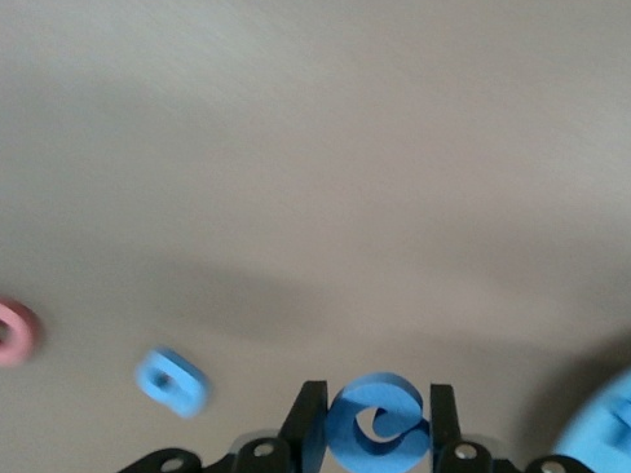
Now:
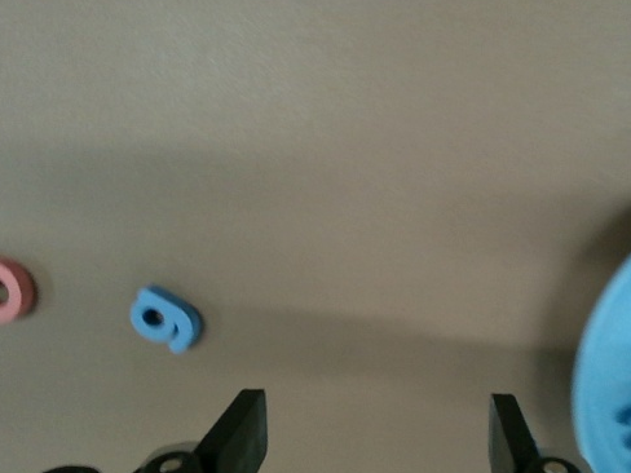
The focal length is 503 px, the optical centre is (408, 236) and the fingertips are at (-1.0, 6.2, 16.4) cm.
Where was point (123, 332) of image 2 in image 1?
[130, 389]
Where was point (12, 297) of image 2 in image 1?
[18, 342]
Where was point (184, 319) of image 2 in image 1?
[195, 387]
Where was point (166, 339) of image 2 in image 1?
[174, 401]
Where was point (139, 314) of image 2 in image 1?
[148, 375]
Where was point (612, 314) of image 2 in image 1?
[578, 428]
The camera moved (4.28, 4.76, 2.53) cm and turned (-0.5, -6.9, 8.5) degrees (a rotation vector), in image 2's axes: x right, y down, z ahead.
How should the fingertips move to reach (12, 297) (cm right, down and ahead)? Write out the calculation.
Same point in image 1: (18, 342)
Lens distortion: small
Corrected for the turn = (18, 342) rotated by (0.5, 6.9, -8.5) degrees = (125, 377)
Parallax in x = 125 - 12 = 113 px
Pixels from centre = 125 - 408 = -283 px
Depth = (focal length * move right - pixels from centre * move ahead) / parallax = (503 * 4.28 - (-283) * 2.53) / 113 = (2152.84 - (-715.99)) / 113 = 2868.83 / 113 = 25.4 cm
Right of the camera ~ -20.3 cm
Down from the camera ~ 3.1 cm
Offset = (right, down, depth) - fingertips = (-20.3, 3.1, 25.4) - (-1.0, 6.2, 16.4) = (-19.3, -3.1, 9.0) cm
Between the fingers? no
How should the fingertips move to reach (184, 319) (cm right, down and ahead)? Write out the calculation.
Same point in image 1: (195, 387)
Lens distortion: small
Corrected for the turn = (195, 387) rotated by (0.5, 6.9, -8.5) degrees = (286, 401)
Parallax in x = 286 - 184 = 102 px
Pixels from centre = 286 - 408 = -122 px
Depth = (focal length * move right - pixels from centre * move ahead) / parallax = (503 * 4.28 - (-122) * 2.53) / 102 = (2152.84 - (-308.66)) / 102 = 2461.5 / 102 = 24.1 cm
Right of the camera = (x - centre x) * depth / focal length = (184 - 408) * 24.1 / 503 = -10.7 cm
Down from the camera = (y - centre y) * depth / focal length = (319 - 236) * 24.1 / 503 = 4.0 cm
Offset = (right, down, depth) - fingertips = (-10.7, 4.0, 24.1) - (-1.0, 6.2, 16.4) = (-9.7, -2.2, 7.7) cm
Between the fingers? no
